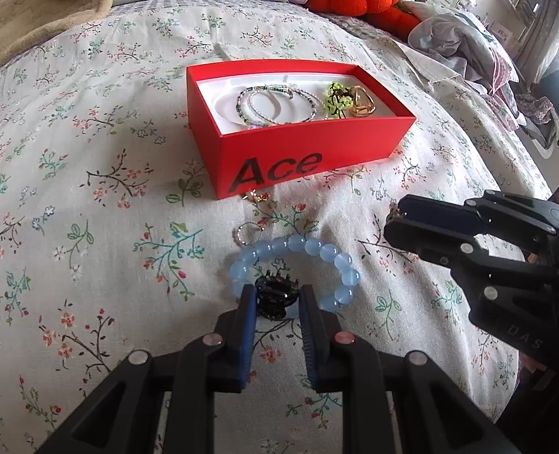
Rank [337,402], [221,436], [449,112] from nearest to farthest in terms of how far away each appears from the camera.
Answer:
[221,436] < [337,402] < [449,112]

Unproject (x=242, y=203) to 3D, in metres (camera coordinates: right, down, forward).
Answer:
(-0.026, -0.017, 0.169)

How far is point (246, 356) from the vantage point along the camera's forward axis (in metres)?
0.074

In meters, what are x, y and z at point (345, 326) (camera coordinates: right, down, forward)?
(0.041, 0.061, 0.138)

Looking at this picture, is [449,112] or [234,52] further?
[449,112]

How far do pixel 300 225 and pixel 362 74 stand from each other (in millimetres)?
181

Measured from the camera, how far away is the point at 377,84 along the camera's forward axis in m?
0.201

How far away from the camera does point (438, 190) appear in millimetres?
226

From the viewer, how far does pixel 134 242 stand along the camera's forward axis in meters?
0.135

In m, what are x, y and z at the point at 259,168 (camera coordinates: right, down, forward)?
(-0.013, -0.037, 0.154)

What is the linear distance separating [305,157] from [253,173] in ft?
0.127

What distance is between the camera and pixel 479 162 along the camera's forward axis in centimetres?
30.5

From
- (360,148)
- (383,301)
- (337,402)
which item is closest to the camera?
(337,402)

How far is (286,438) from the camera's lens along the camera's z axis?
9.7 cm

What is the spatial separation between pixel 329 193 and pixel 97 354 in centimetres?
18.7

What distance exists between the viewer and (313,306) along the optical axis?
9.9 cm

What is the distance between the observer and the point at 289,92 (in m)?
0.181

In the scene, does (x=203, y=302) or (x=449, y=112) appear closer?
(x=203, y=302)

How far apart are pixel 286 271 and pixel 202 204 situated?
0.072 m

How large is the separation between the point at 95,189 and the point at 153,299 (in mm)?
92

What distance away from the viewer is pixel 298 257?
6.24 inches

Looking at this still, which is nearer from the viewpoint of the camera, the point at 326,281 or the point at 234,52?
the point at 326,281

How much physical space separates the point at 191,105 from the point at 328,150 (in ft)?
0.359
